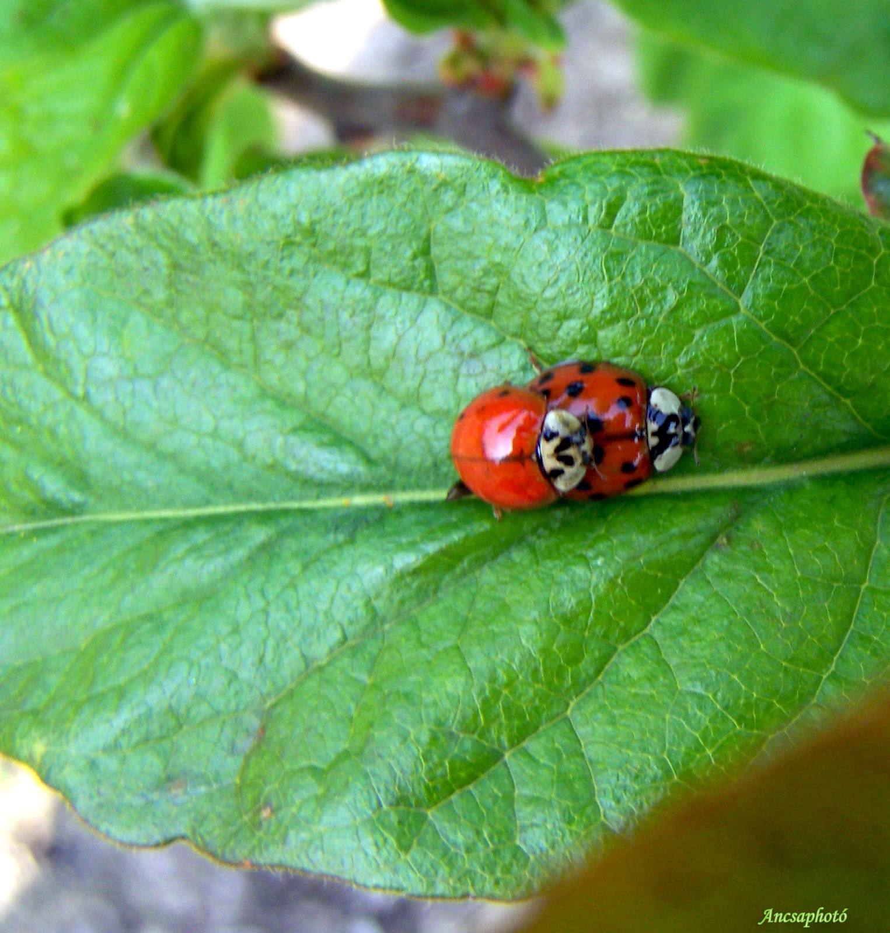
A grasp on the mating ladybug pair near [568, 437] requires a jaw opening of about 0.6 cm.
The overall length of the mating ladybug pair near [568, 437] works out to 1.1 cm.
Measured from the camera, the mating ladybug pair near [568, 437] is 6.0 cm away.
